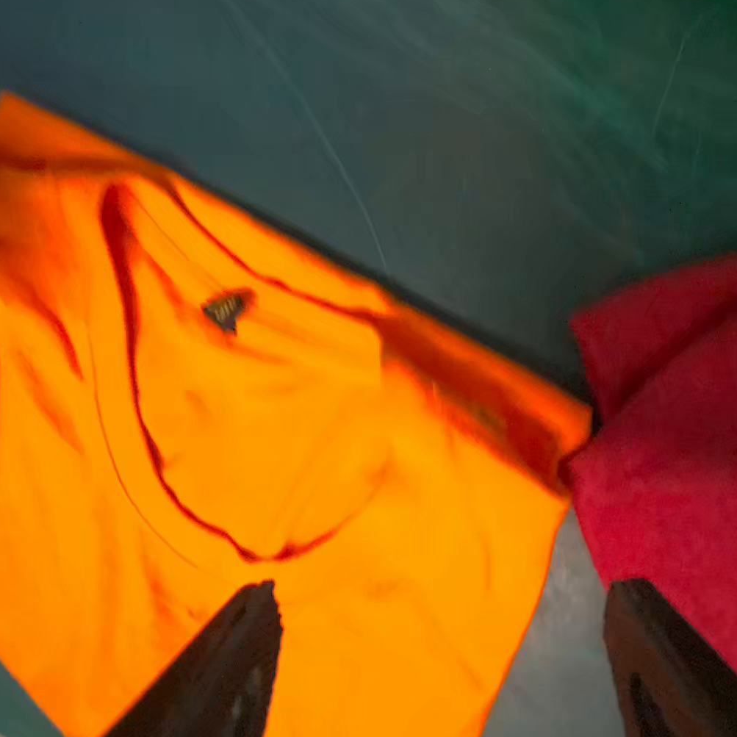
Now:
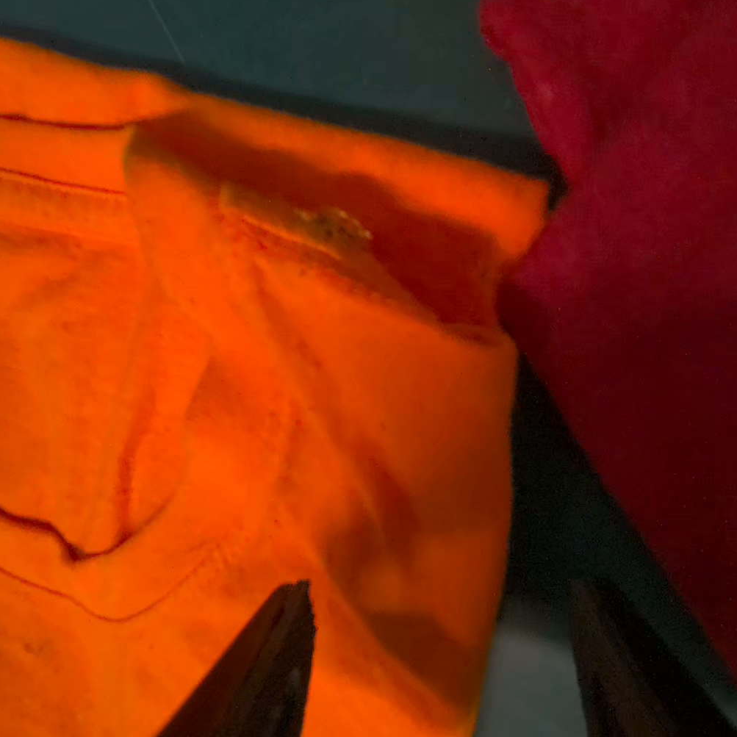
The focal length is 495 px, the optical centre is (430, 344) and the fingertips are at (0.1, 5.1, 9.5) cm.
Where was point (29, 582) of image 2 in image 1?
[202, 569]
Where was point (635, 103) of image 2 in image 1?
[638, 391]
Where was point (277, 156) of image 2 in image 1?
[452, 360]
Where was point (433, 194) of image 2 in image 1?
[533, 403]
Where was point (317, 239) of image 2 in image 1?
[482, 424]
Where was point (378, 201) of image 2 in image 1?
[503, 399]
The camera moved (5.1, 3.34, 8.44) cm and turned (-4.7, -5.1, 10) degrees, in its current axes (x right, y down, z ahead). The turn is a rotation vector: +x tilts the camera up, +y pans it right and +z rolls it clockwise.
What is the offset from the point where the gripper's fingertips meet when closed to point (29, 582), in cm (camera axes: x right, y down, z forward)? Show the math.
Same point in image 1: (202, 569)
Lens distortion: small
Without the rotation = (202, 569) rotated by (4.7, 5.1, -10) degrees = (296, 545)
Shift in x = 296 - 29 = 267 px
Pixels from centre = 296 - 430 = -134 px
Depth = (focal length * move right - pixels from centre * move ahead) / shift = (495 * 5.1 - (-134) * 8.44) / 267 = (2524.5 - (-1130.96)) / 267 = 3655.46 / 267 = 13.7 cm
Right of the camera: about -11.2 cm
Down from the camera: about 6.2 cm
From the fingertips = (right, down, depth) - fingertips = (-11.2, 6.2, 13.7) - (0.1, 5.1, 9.5) = (-11.3, 1.1, 4.2) cm
Between the fingers? no
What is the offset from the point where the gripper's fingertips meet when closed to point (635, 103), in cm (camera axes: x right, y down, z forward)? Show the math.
Same point in image 1: (638, 391)
Lens distortion: small, but non-square pixels can throw off triangulation
Depth: about 8.2 cm
Right of the camera: about 3.4 cm
Down from the camera: about -3.7 cm
From the fingertips = (right, down, depth) - fingertips = (3.4, -3.7, 8.2) - (0.1, 5.1, 9.5) = (3.3, -8.8, -1.3) cm
Between the fingers? no
